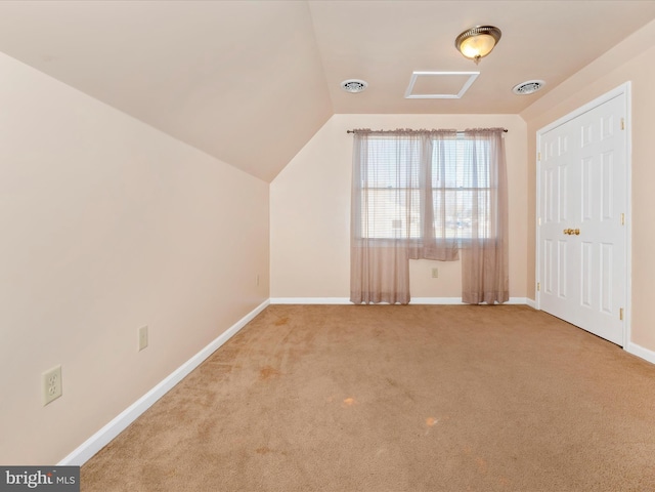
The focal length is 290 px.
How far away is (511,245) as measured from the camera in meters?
3.72

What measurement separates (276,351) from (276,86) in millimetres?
2051

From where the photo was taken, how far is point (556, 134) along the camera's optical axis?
314 centimetres

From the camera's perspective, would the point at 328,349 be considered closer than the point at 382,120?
Yes

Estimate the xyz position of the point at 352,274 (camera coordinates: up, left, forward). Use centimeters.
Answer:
(-36, -32, 372)

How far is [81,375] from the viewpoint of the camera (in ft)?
3.95

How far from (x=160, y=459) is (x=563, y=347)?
2.84 m

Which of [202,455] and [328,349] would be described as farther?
[328,349]

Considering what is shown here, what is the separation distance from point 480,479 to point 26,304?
176 cm

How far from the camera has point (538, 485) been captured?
1070 mm

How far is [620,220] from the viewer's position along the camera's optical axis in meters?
2.38

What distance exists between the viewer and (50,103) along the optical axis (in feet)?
3.55

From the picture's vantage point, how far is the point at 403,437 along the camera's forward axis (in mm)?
1332

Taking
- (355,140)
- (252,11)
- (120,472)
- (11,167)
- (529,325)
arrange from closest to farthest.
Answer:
(11,167)
(120,472)
(252,11)
(529,325)
(355,140)

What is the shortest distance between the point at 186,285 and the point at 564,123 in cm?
387

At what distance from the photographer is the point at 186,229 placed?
1962mm

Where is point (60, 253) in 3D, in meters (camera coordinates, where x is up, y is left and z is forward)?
(-0.03, 1.03, 1.12)

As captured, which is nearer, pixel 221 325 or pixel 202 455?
pixel 202 455

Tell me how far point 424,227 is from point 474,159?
1.03 meters

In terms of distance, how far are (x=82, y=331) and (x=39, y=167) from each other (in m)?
0.66

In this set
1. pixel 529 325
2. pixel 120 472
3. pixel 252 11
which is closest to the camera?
pixel 120 472

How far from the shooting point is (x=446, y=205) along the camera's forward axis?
3641 millimetres

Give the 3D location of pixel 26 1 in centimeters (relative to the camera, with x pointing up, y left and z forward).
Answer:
(75, 92, 89)
